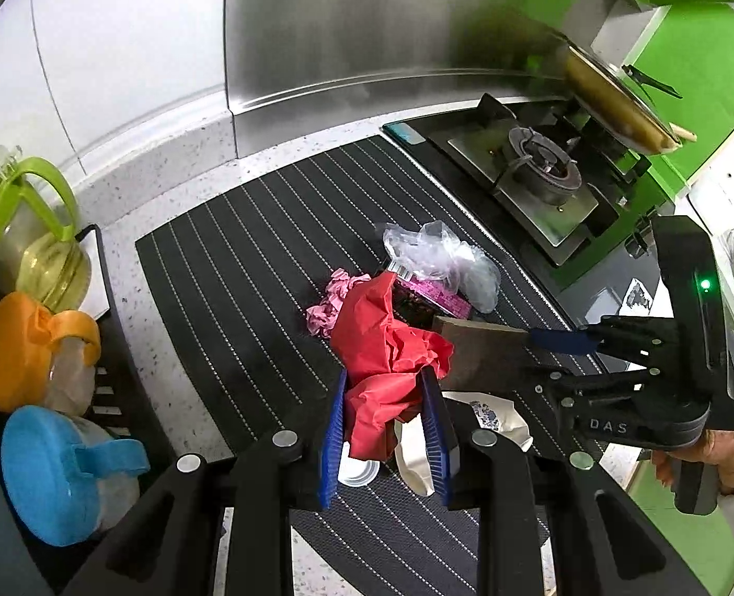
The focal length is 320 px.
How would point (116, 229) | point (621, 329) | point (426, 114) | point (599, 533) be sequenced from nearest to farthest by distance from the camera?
point (599, 533)
point (621, 329)
point (116, 229)
point (426, 114)

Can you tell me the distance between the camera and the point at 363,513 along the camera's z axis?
186 mm

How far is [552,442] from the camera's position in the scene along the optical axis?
0.748 feet

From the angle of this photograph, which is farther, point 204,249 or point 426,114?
point 426,114

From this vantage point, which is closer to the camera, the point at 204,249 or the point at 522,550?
the point at 522,550

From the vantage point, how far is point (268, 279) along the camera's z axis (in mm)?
251

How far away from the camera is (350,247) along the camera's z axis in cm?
27.8

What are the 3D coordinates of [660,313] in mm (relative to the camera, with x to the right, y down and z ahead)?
(439, 22, 334)

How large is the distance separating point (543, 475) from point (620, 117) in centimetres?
64.2

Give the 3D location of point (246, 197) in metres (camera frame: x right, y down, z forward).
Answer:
(-0.117, -0.097, 0.285)

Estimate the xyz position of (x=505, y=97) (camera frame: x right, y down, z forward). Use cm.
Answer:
(26.8, -39.8, 50.4)

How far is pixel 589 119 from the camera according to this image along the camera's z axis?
0.517 metres

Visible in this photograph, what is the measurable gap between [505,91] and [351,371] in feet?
2.060

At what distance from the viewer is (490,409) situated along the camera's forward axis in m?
0.211

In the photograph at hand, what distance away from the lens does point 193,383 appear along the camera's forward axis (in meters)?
0.204

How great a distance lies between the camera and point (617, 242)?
365 mm

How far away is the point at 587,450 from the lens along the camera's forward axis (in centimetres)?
22.9

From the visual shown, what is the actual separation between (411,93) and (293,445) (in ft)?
1.464

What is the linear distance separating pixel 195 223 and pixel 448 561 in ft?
1.161

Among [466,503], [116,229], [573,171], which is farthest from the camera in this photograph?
[573,171]

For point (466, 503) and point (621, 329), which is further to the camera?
point (621, 329)

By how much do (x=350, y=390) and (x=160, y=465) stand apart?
0.577 feet

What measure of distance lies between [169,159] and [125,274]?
11.6 centimetres
